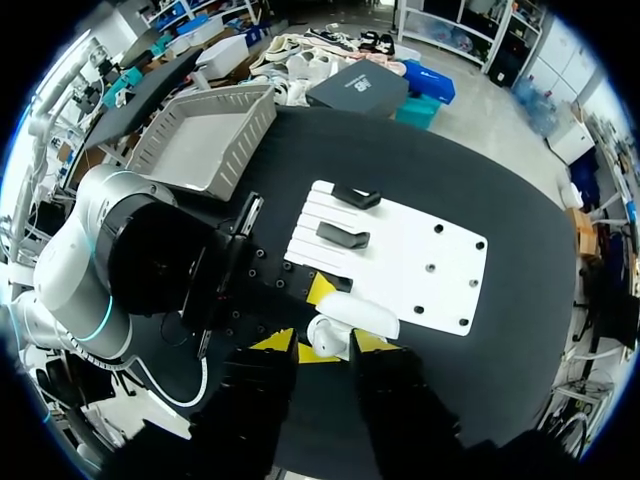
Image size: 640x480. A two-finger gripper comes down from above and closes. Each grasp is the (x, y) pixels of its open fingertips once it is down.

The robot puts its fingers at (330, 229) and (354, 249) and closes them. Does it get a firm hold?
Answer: No

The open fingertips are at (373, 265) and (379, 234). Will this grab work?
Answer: No

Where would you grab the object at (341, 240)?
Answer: [[337, 254], [346, 225]]

